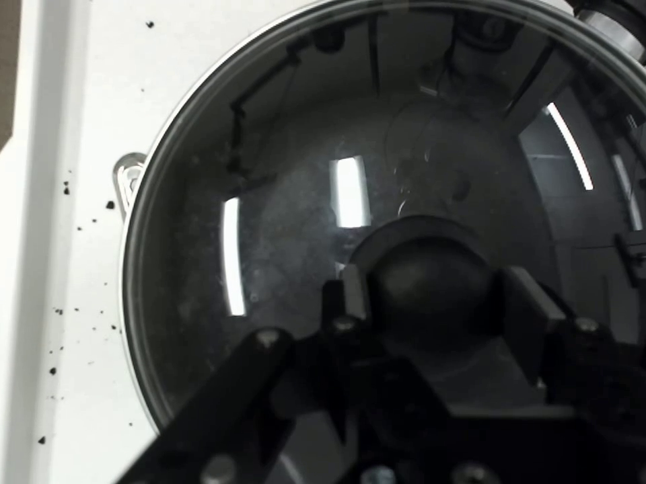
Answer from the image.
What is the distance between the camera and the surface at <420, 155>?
20.3cm
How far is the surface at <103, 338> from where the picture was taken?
33.9cm
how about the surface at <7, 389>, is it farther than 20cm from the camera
yes
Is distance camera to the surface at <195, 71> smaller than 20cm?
no
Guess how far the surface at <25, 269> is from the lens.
32.3cm
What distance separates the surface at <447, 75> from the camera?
20.4cm
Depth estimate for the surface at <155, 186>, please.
21.2cm
